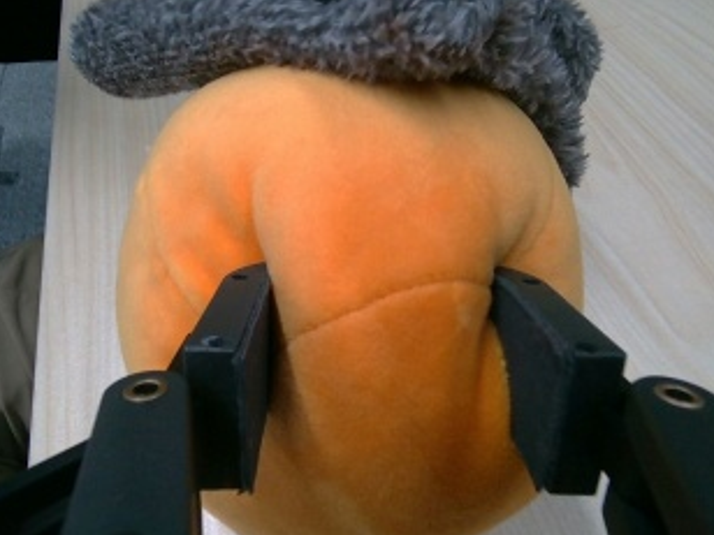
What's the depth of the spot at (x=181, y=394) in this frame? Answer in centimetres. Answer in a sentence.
Relative to the camera, the spot at (x=181, y=394) sits at a depth of 6.4 centimetres.

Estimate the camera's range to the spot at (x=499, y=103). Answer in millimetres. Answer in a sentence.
The distance between the lens and the spot at (x=499, y=103) is 96 millimetres.

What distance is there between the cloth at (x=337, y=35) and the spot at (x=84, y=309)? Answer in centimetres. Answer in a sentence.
In the real scene, the cloth at (x=337, y=35) and the spot at (x=84, y=309) are separated by 16.1 centimetres, point to point.

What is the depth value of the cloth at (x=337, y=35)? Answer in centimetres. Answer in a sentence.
The distance from the camera to the cloth at (x=337, y=35) is 8.6 centimetres.

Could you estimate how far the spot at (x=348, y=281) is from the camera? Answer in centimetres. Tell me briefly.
The depth of the spot at (x=348, y=281) is 7.8 centimetres.

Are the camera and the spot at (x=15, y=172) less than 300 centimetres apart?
yes

